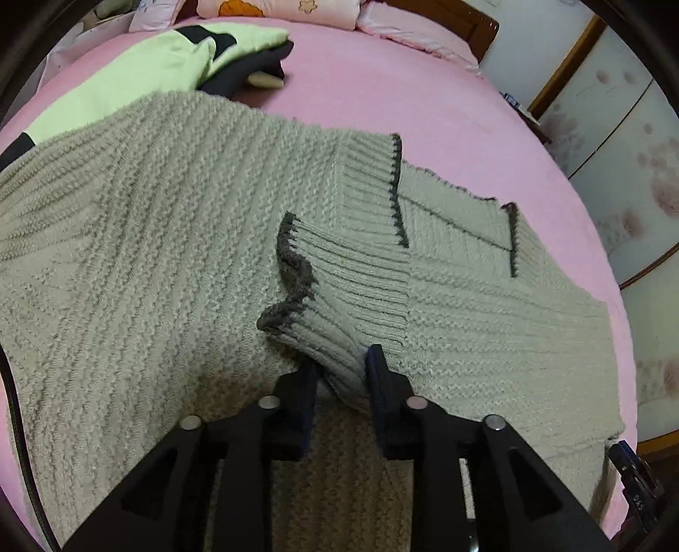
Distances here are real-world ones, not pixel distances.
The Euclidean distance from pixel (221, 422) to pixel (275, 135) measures 163 mm.
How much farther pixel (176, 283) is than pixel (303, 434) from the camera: 44 mm.
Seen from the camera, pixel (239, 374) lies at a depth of 105 mm.
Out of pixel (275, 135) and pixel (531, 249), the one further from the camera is pixel (531, 249).
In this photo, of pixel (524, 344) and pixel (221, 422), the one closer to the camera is pixel (221, 422).
